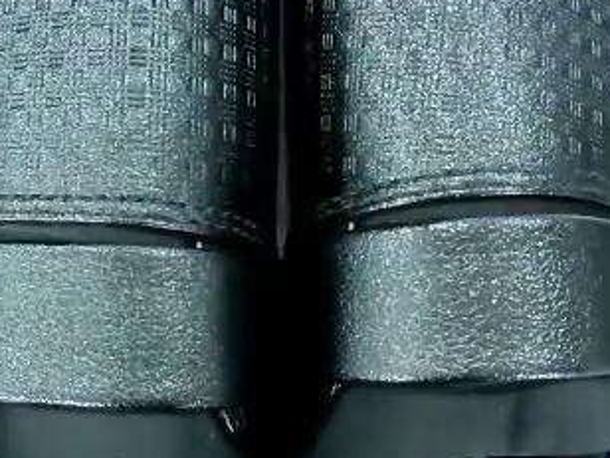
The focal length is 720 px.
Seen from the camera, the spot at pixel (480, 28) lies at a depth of 9.4 cm.
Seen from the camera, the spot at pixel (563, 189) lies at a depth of 9.4 cm.
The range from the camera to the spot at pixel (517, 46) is 9.4 cm.
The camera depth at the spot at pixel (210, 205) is 9.8 cm.
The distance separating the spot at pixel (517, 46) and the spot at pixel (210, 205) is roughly 4.8 cm.
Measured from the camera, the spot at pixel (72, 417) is 9.0 cm away.
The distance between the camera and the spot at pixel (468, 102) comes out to 9.4 cm.
